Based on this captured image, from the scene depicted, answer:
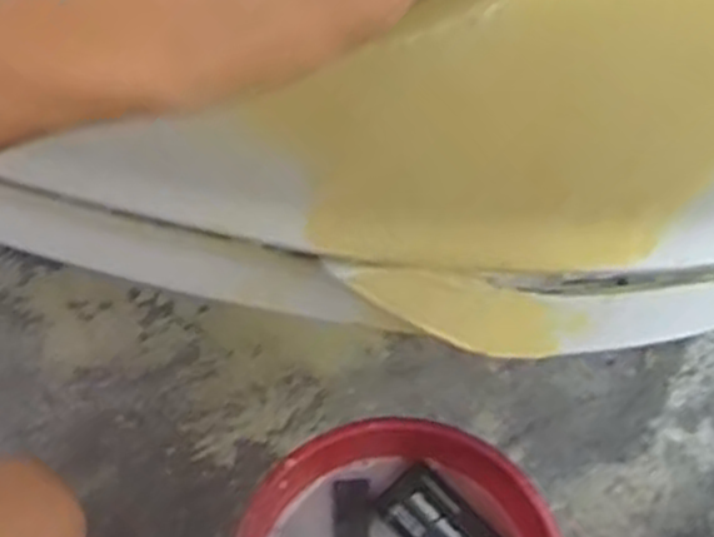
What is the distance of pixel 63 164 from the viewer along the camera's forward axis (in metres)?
0.61

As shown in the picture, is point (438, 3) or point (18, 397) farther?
point (18, 397)

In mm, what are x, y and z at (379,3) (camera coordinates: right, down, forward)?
(9, -97, 378)

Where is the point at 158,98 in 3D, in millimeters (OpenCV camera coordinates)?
(-70, -60, 366)

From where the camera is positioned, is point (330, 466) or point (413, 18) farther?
point (330, 466)

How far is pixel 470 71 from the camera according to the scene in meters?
0.45

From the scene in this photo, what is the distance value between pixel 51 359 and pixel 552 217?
2.418ft

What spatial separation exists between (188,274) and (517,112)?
1.145ft

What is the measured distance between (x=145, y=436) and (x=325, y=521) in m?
0.31

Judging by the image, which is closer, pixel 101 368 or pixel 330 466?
pixel 330 466

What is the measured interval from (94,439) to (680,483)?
24.98 inches

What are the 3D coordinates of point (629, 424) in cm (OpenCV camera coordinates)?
(30.1, 17.2, 108.9)

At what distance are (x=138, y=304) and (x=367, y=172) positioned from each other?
68.5 cm

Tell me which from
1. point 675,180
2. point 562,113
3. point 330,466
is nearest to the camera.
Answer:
point 562,113

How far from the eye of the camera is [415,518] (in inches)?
33.65

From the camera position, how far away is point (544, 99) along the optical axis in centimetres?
45.9

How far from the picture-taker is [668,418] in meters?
1.09

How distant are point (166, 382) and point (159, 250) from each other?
41.1cm

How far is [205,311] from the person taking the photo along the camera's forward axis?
45.55 inches

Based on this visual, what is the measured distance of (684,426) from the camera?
42.77 inches

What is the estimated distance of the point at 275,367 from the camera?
3.669 feet

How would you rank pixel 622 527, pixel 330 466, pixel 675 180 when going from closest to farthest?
pixel 675 180, pixel 330 466, pixel 622 527

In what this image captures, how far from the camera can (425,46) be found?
42.1 cm
